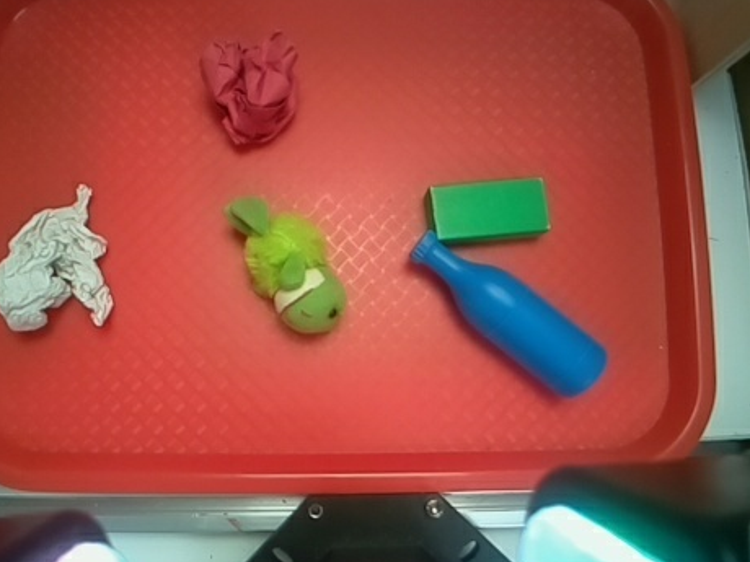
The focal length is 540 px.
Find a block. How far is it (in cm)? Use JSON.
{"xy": [489, 210], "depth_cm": 27.2}
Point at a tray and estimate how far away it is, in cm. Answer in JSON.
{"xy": [326, 432], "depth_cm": 28.2}
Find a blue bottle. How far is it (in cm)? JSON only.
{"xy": [509, 313], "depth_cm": 25.9}
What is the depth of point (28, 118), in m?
0.287
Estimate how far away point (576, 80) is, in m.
0.295
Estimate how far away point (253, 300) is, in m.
0.284
